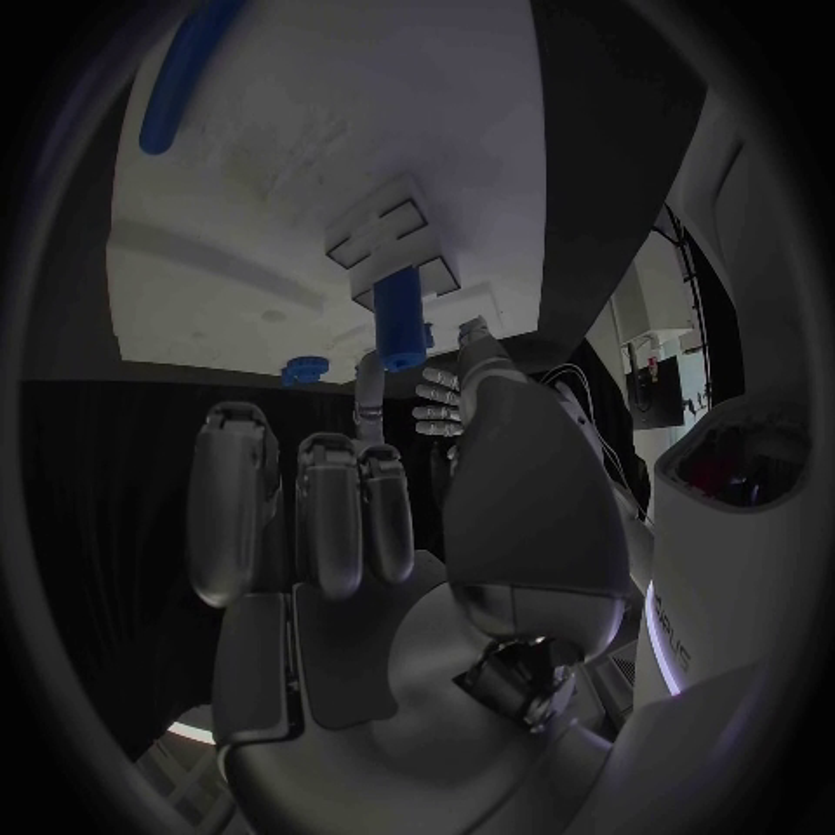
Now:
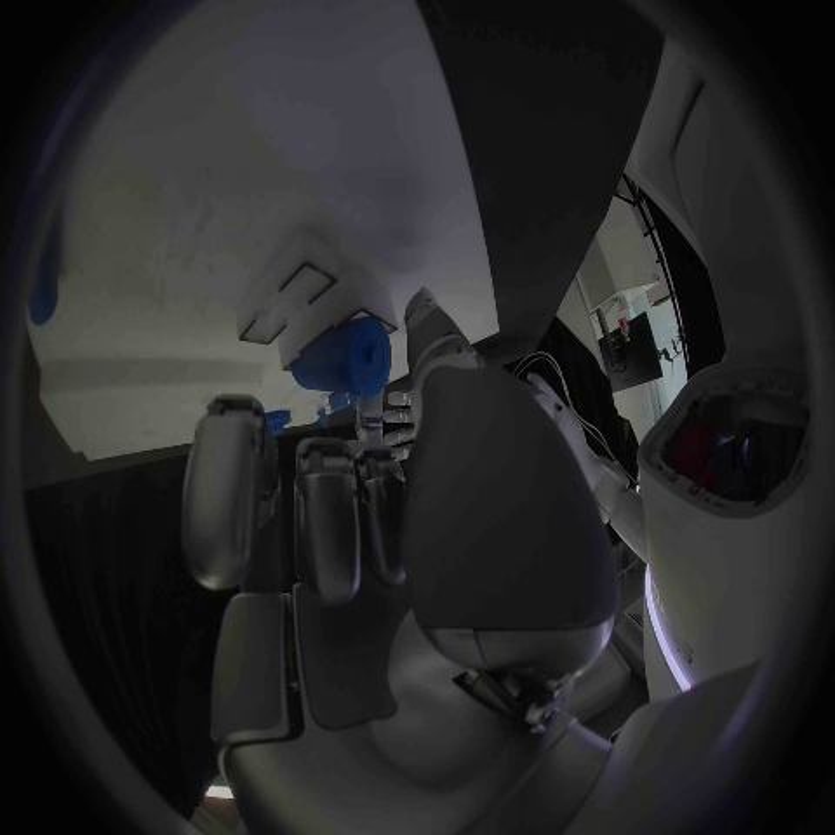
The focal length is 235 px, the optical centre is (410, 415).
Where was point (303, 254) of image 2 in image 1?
[408, 191]
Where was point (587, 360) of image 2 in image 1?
[611, 392]
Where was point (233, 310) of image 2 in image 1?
[323, 229]
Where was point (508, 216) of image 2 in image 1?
[567, 215]
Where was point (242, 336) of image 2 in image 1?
[329, 252]
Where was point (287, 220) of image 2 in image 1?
[400, 161]
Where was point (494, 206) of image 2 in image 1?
[558, 203]
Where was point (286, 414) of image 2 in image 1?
[324, 363]
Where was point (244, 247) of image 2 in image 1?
[356, 172]
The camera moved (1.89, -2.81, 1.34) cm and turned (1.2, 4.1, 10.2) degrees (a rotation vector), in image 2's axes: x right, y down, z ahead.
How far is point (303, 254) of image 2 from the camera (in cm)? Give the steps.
In image 1: (408, 191)
Lens distortion: too large to triangulate
Depth by eye: about 7.4 cm
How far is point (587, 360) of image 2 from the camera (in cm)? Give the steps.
In image 1: (611, 392)
Lens distortion: too large to triangulate
Depth by eye: about 112.2 cm
